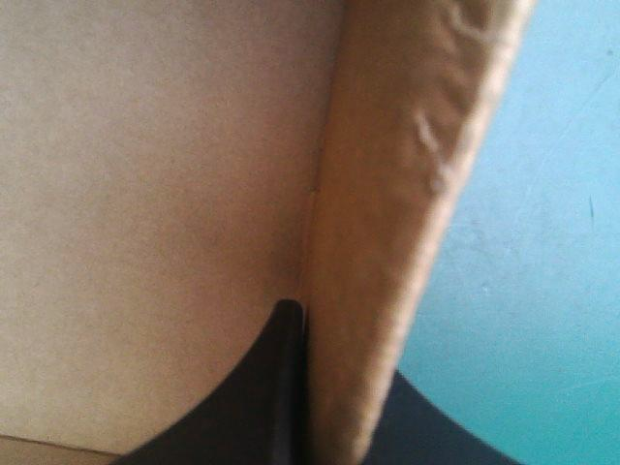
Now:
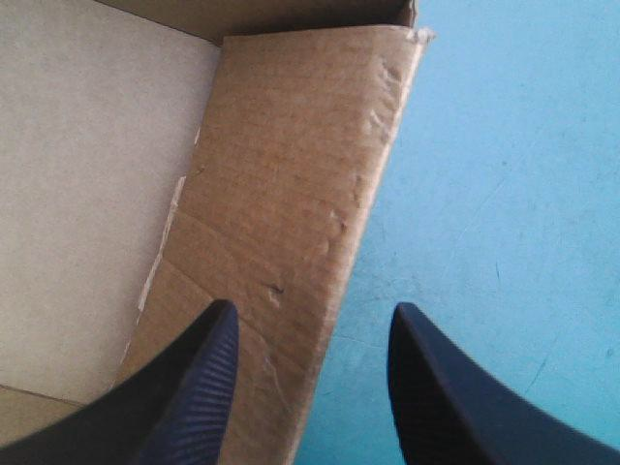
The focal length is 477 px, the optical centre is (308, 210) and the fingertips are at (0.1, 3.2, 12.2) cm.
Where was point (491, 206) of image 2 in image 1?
[587, 118]
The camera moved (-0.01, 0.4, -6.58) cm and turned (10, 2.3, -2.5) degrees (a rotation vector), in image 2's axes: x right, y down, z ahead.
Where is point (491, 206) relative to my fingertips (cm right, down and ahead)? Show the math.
Match in image 1: (587, 118)
Lens distortion: small
With the camera's turn undone = (587, 118) rotated by (-10, -2.3, 2.5) degrees = (560, 215)
Parallax in x = 560 - 491 = 69 px
Pixels from centre = 560 - 308 = 252 px
Depth = (focal length * move right - pixels from centre * move ahead) / parallax = (477 * (-0.01) - 252 * (-6.58)) / 69 = (-4.77 - (-1658.16)) / 69 = 1653.39 / 69 = 24.0 cm
Right of the camera = (x - centre x) * depth / focal length = (491 - 308) * 24.0 / 477 = 9.2 cm
Down from the camera = (y - centre y) * depth / focal length = (206 - 210) * 24.0 / 477 = -0.2 cm
From the fingertips = (right, down, depth) - fingertips = (9.2, -0.2, 24.0) - (0.1, 3.2, 12.2) = (9.1, -3.4, 11.8) cm
Between the fingers? no
